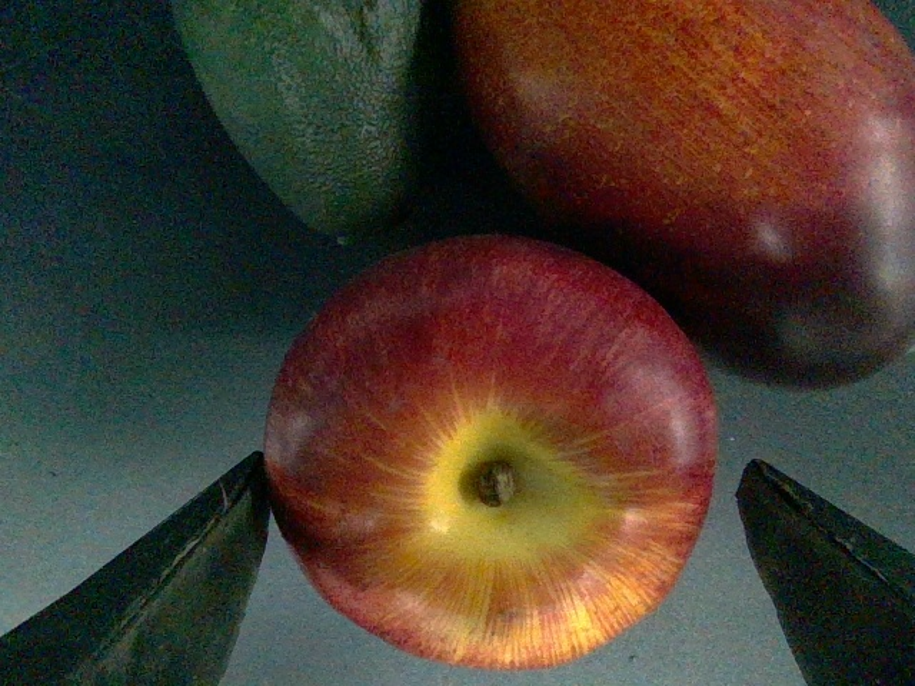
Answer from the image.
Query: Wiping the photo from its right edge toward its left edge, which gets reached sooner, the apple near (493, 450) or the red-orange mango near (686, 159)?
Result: the red-orange mango
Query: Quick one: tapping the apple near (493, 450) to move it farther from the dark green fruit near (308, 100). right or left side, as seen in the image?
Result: left
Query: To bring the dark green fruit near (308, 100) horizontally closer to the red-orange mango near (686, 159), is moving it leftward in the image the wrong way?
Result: yes
